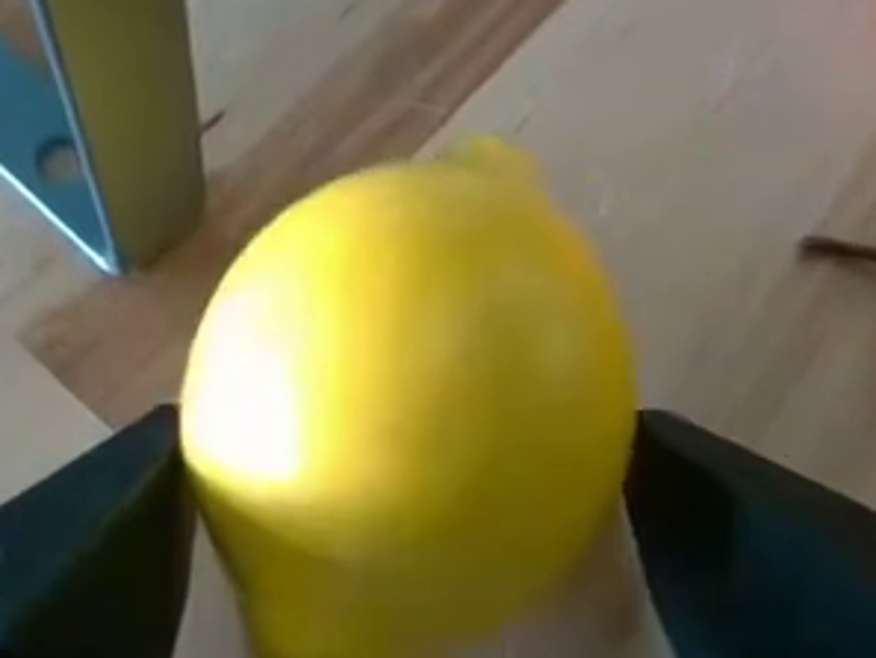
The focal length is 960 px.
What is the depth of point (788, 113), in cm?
14.0
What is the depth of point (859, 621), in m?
0.064
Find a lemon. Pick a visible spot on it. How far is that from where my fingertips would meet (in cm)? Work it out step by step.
Where the fingertips would meet: at (408, 456), depth ≈ 11.0 cm
Lemon: at (408, 414), depth ≈ 7.8 cm
Forward = object depth − fingertip depth = 7.8 − 11.0 = -3.2 cm
Right of the fingertips ≈ -0.3 cm
Down from the fingertips ≈ -0.9 cm
Straight-line distance = √(forward² + right² + down²) = √((-3.2)² + (-0.3)² + (-0.9)²) = 3.3 cm
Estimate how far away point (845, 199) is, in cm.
13.5
